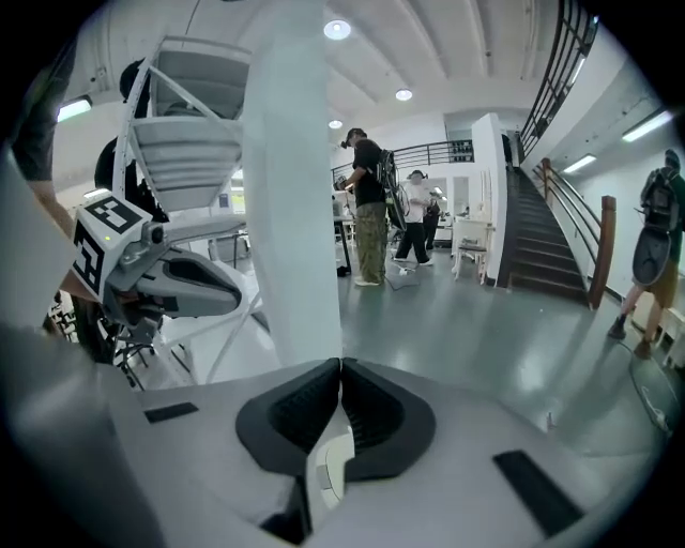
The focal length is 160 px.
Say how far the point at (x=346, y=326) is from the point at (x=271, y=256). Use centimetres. Approximately 75.8 centimetres
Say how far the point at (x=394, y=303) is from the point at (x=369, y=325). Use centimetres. Approximately 41.0 centimetres
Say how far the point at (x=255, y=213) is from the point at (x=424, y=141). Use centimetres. Approximately 688.7 centimetres
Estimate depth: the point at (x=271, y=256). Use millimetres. Approximately 457 millimetres
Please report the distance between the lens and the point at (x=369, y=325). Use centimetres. Approximately 105.4 centimetres
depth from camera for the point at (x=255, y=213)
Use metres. Approximately 0.465 metres
